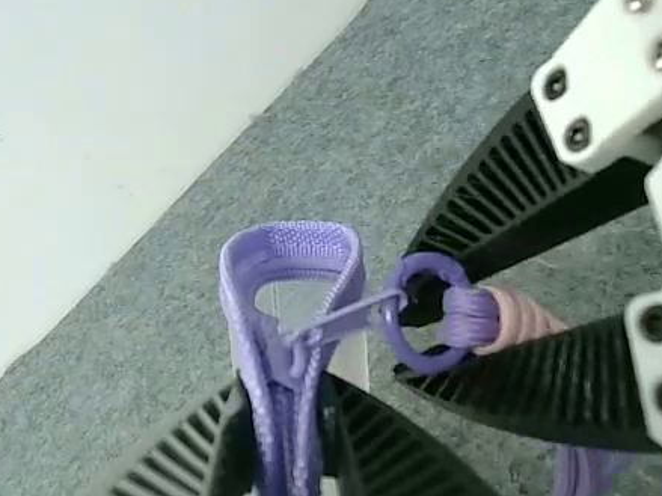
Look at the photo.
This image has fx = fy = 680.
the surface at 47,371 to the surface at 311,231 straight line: 37.2 centimeters
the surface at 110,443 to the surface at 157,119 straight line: 23.6 centimeters
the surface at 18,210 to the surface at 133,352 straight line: 12.9 centimeters
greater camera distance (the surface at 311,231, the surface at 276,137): The surface at 276,137
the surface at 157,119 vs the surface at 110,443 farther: The surface at 157,119
